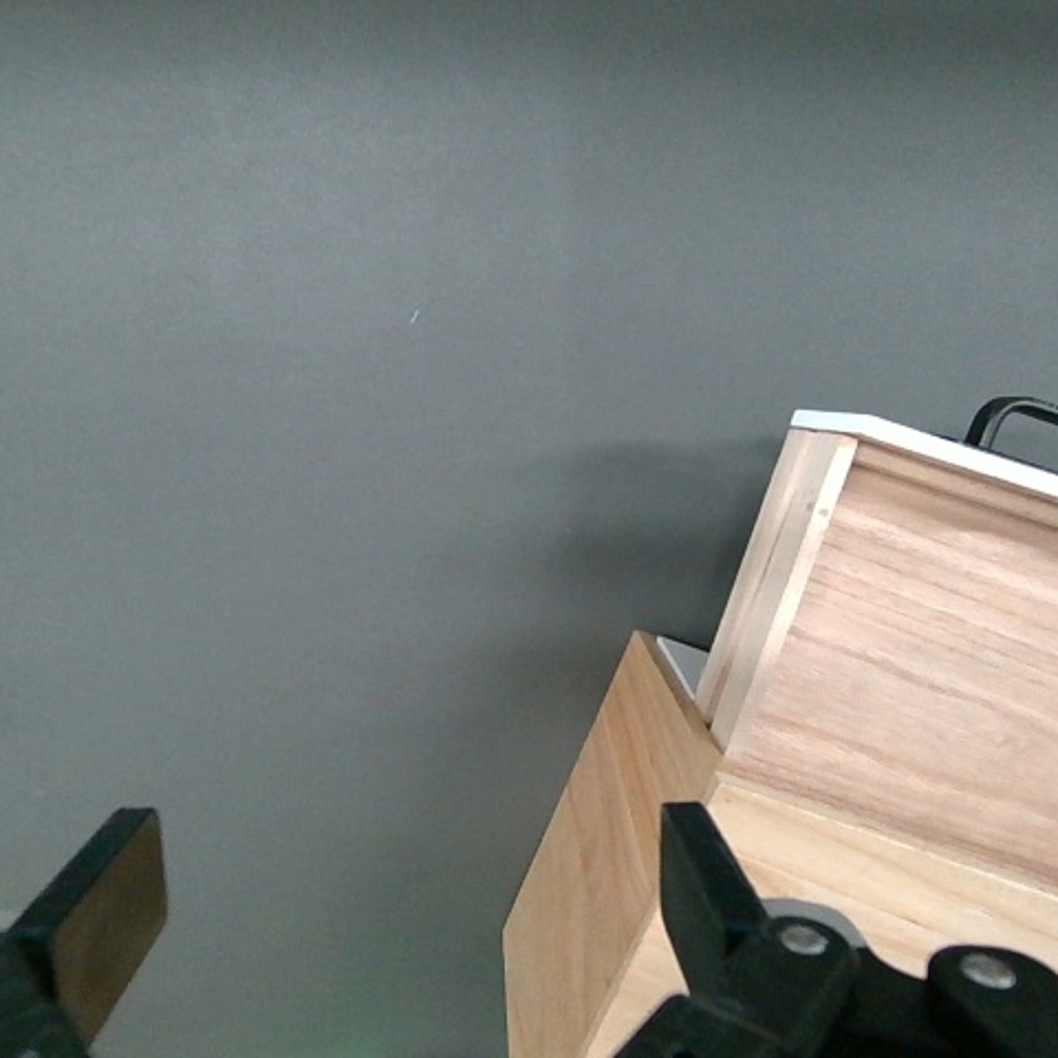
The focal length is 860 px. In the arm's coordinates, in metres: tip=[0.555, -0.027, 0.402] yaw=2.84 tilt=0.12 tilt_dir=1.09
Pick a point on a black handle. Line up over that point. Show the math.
Black handle: pixel (999, 408)
Spot straight below the gripper: (466, 507)
Offset right in the picture: about 0.264 m
Offset up in the picture: about 0.066 m
Picture right, in the arm's axes = (cos(yaw), sin(yaw)) = (cos(2.84), sin(2.84)) = (-0.955, 0.297)
Picture up, in the arm's axes = (-sin(yaw), cos(yaw)) = (-0.297, -0.955)
Move = offset right * picture right + offset up * picture up = 0.264 * (-0.955, 0.297) + 0.066 * (-0.297, -0.955) = (-0.272, 0.015) m
New position = tip + move = (0.555, -0.027) + (-0.272, 0.015) = (0.283, -0.012) m
Length of the move = sqrt((-0.272)^2 + 0.015^2) = 0.272 m
Lined up before the move (within 0.02 m)? 0.272 >= 0.02, so no
